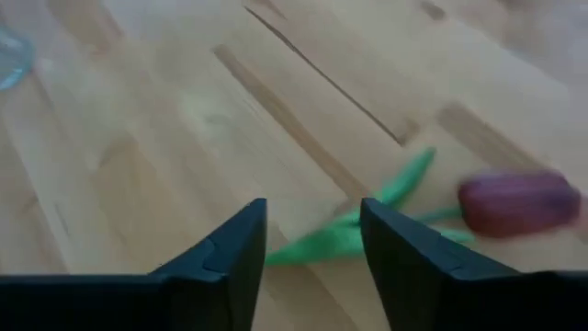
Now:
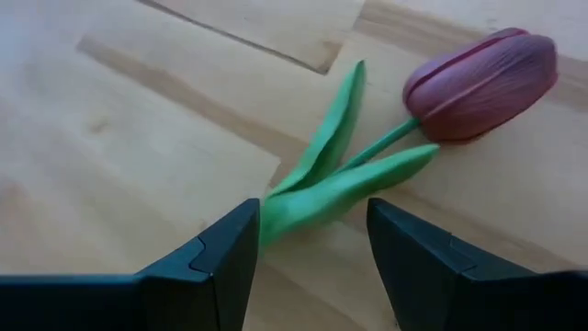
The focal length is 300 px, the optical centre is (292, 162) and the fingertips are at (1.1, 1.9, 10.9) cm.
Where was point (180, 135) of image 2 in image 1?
[274, 149]
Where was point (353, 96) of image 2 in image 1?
[420, 173]
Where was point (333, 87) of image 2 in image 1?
[405, 158]
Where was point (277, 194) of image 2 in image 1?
[343, 226]
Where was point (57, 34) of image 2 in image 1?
[200, 36]
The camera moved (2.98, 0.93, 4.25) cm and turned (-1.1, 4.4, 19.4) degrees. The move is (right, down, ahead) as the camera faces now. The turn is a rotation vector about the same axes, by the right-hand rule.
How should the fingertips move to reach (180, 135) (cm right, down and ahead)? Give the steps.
Match in image 1: (274, 149)
Lens distortion: small
Without the rotation = (274, 149) rotated by (1.1, -4.4, -19.4) degrees = (247, 154)
Parallax in x = 247 - 180 = 67 px
Pixels from centre = 247 - 292 = -45 px
Depth = (focal length * move right - pixels from centre * move ahead) / parallax = (300 * 2.98 - (-45) * 4.25) / 67 = (894 - (-191.25)) / 67 = 1085.25 / 67 = 16.2 cm
Right of the camera = (x - centre x) * depth / focal length = (180 - 292) * 16.2 / 300 = -6.0 cm
Down from the camera = (y - centre y) * depth / focal length = (135 - 162) * 16.2 / 300 = -1.5 cm
From the fingertips = (right, down, depth) - fingertips = (-6.0, -1.5, 16.2) - (1.1, 1.9, 10.9) = (-7.1, -3.4, 5.3) cm
Between the fingers? no
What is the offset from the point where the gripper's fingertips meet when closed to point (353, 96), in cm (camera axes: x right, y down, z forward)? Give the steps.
Match in image 1: (420, 173)
Lens distortion: small
Without the rotation = (420, 173) rotated by (1.1, -4.4, -19.4) degrees = (390, 129)
Parallax in x = 390 - 353 = 37 px
Pixels from centre = 390 - 292 = 98 px
Depth = (focal length * move right - pixels from centre * move ahead) / parallax = (300 * 2.98 - 98 * 4.25) / 37 = (894 - 416.5) / 37 = 477.5 / 37 = 12.9 cm
Right of the camera = (x - centre x) * depth / focal length = (353 - 292) * 12.9 / 300 = 2.6 cm
Down from the camera = (y - centre y) * depth / focal length = (96 - 162) * 12.9 / 300 = -2.8 cm
From the fingertips = (right, down, depth) - fingertips = (2.6, -2.8, 12.9) - (1.1, 1.9, 10.9) = (1.5, -4.7, 2.0) cm
Between the fingers? no
